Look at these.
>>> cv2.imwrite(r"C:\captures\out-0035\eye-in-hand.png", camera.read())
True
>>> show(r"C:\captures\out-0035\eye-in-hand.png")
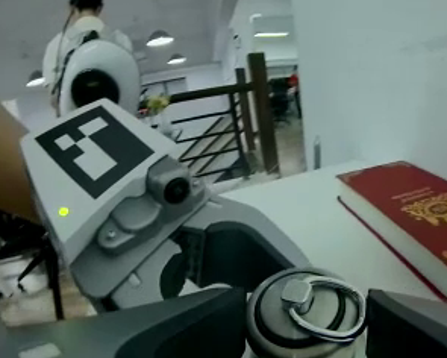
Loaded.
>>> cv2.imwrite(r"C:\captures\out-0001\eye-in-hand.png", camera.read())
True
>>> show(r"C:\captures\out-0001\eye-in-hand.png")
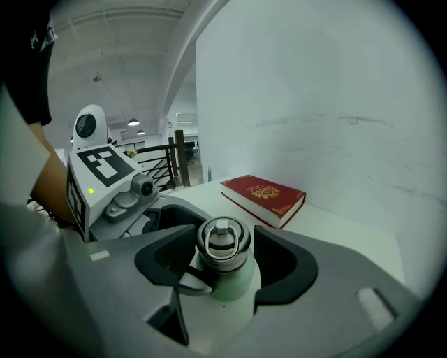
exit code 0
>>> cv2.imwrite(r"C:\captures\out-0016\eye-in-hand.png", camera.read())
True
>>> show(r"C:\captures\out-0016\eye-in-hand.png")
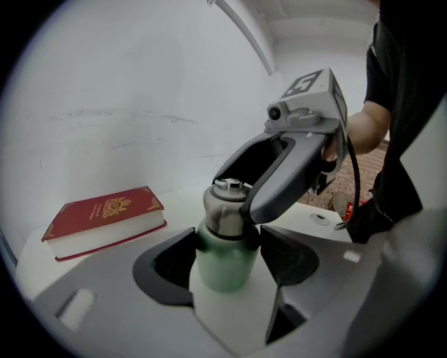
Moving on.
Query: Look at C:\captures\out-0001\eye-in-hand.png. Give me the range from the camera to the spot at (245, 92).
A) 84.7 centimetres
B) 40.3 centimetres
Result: B) 40.3 centimetres
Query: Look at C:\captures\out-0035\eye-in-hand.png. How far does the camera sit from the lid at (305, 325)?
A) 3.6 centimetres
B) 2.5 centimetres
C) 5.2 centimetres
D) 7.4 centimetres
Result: D) 7.4 centimetres
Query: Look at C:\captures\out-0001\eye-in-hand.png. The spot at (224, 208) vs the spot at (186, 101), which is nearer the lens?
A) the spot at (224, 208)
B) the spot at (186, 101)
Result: A) the spot at (224, 208)
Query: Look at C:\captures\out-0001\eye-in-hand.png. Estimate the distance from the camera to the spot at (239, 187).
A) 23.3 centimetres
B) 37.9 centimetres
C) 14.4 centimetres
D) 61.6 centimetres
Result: B) 37.9 centimetres
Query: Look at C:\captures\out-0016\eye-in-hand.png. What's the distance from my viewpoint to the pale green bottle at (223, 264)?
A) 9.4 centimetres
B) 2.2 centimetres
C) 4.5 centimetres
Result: A) 9.4 centimetres
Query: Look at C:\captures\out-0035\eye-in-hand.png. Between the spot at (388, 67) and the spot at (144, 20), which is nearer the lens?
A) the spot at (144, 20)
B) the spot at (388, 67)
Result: B) the spot at (388, 67)
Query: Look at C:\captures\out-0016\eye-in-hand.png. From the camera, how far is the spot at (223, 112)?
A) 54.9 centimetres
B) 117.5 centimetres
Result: A) 54.9 centimetres
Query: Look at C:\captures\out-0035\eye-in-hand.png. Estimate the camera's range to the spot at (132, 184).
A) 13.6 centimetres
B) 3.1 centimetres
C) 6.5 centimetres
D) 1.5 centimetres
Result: A) 13.6 centimetres
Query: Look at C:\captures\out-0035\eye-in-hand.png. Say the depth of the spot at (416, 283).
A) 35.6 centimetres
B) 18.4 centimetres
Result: B) 18.4 centimetres
